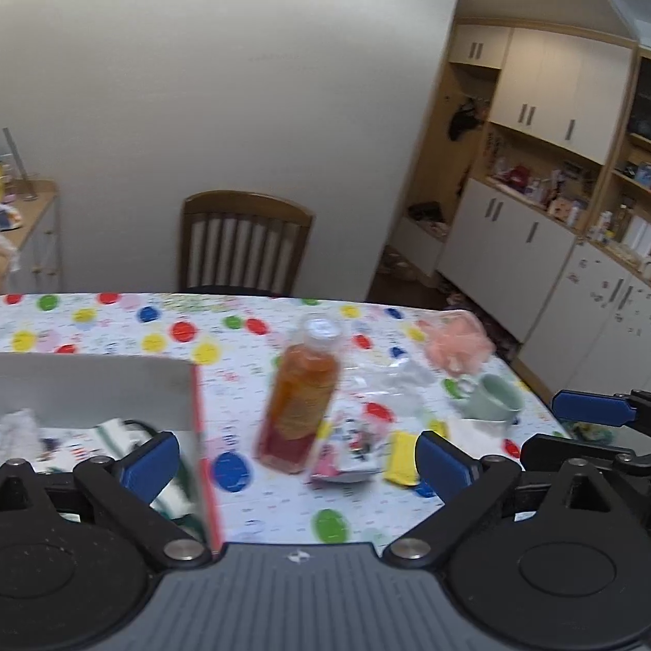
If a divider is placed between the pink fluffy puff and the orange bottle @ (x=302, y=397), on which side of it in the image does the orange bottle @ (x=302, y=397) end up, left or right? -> Left.
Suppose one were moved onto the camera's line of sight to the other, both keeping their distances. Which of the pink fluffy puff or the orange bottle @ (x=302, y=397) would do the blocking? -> The orange bottle.
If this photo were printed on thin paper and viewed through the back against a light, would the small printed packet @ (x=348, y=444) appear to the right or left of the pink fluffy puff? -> Right.
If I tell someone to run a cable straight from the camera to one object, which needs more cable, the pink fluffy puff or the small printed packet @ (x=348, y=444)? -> The pink fluffy puff.
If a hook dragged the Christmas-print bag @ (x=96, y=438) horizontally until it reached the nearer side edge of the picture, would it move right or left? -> Left.
